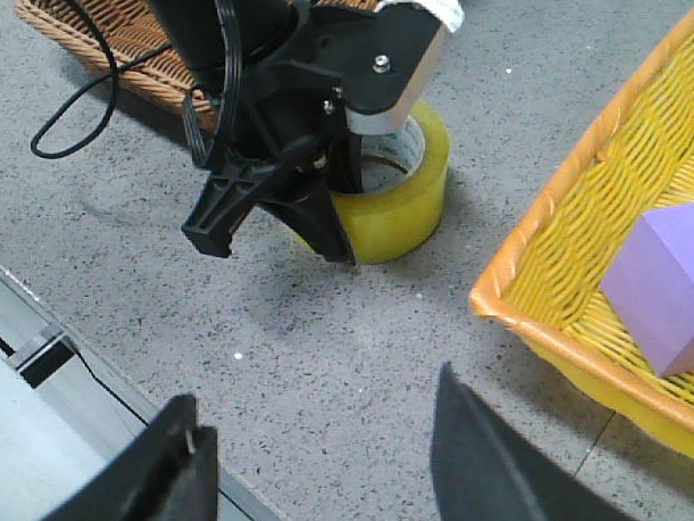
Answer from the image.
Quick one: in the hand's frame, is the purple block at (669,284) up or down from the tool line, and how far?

down by 4.7 centimetres

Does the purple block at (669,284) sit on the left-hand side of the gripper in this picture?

no

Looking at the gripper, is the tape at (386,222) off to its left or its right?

right

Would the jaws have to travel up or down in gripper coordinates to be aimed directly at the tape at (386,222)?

down

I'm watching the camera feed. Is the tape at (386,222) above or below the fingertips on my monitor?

above

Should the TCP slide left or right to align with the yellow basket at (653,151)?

right

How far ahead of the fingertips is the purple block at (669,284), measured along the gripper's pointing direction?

~18.5 centimetres

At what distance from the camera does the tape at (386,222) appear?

~37.6 centimetres

